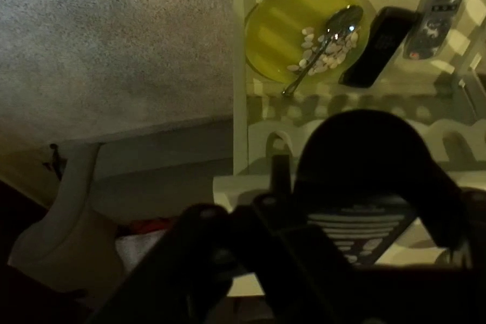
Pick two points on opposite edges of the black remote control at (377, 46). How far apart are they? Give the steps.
Real span ≈ 14.8 cm
Edges: (351, 86), (403, 8)
Apparent span = √((403 − 351)² + (86 − 8)²) = 94 px
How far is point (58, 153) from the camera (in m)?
2.175
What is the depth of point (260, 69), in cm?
63.5
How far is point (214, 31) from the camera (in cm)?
159.9
